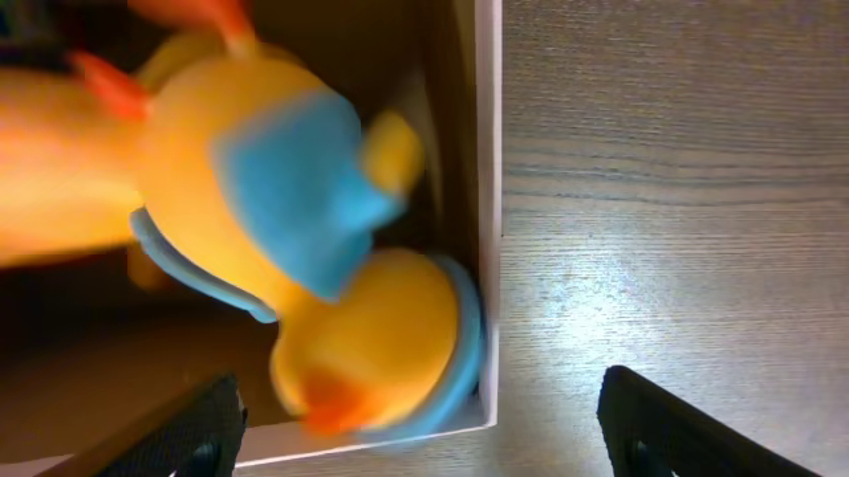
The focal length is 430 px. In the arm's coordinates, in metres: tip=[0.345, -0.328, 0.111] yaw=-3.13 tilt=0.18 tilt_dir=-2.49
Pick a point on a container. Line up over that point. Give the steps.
Container: pixel (490, 199)
Going straight down, the gripper lands at: (412, 346)
Offset right in the picture ≈ 0.017 m
Offset up in the picture ≈ 0.039 m
Picture right, in the arm's axes = (cos(yaw), sin(yaw)) = (cos(-3.13), sin(-3.13)) = (-1.000, -0.012)
Picture up, in the arm's axes = (-sin(yaw), cos(yaw)) = (0.012, -1.000)
Move = offset right * picture right + offset up * picture up = 0.017 * (-1.000, -0.012) + 0.039 * (0.012, -1.000) = (-0.017, -0.039) m
Target = tip + move = (0.345, -0.328) + (-0.017, -0.039) = (0.328, -0.367) m
Distance to move = sqrt((-0.017)^2 + (-0.039)^2) = 0.043 m
Already lined up (within 0.02 m)? 0.043 >= 0.02, so no
